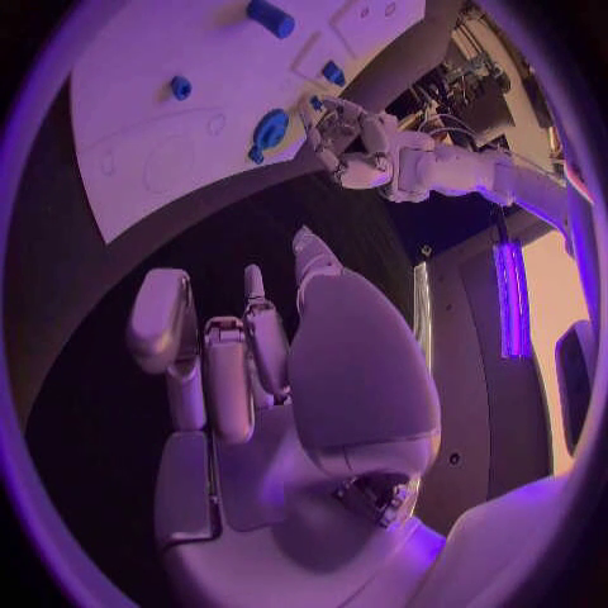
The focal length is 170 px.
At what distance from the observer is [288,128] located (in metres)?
0.241

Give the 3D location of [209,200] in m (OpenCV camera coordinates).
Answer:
(-0.165, -0.149, 0.263)

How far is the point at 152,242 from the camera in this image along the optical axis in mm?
201

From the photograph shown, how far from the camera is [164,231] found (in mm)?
209

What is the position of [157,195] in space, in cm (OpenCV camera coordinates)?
(-16.9, -10.2, 14.4)

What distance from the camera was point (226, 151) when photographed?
0.609ft

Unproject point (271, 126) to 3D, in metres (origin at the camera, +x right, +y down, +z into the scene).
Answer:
(-0.041, -0.203, 0.192)

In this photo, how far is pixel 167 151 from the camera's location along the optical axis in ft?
0.371

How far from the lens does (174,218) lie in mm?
212

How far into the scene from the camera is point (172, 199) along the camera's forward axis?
17.5 centimetres

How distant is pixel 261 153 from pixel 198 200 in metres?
0.121

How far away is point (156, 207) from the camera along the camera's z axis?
6.19 inches

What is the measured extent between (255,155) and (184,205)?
12.8 cm

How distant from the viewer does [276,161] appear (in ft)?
1.060
